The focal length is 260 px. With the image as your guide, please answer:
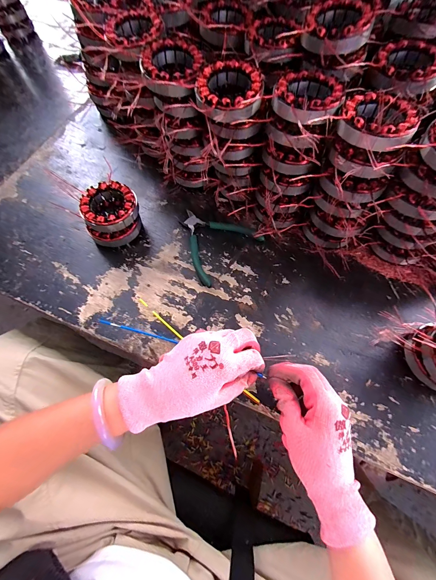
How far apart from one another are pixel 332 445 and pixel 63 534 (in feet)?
1.15

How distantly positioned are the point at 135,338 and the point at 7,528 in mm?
265

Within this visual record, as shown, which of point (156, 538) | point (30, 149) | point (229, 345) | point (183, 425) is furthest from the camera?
point (183, 425)

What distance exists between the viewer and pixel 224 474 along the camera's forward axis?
771mm

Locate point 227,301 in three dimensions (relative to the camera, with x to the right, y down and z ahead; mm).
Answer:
(15, 18, 405)

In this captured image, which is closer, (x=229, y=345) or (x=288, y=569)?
(x=229, y=345)

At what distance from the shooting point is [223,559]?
35.4 cm

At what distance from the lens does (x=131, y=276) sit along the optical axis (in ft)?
1.39

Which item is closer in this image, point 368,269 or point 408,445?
point 408,445

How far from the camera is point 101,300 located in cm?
40.6

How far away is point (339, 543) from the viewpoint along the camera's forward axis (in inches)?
8.69

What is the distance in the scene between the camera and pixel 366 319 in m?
0.39

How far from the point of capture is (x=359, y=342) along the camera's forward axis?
1.231ft

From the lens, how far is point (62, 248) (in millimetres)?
447

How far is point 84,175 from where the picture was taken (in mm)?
519

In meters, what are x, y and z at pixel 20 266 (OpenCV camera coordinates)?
(-0.328, -0.040, 0.434)

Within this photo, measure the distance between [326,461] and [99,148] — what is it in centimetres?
65.0

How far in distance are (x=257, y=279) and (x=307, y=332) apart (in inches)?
4.39

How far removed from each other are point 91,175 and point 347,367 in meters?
0.57

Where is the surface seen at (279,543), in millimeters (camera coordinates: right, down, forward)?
(94, 394, 404)

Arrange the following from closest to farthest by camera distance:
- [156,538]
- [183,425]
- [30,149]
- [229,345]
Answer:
[229,345]
[156,538]
[30,149]
[183,425]

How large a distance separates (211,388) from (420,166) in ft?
1.13
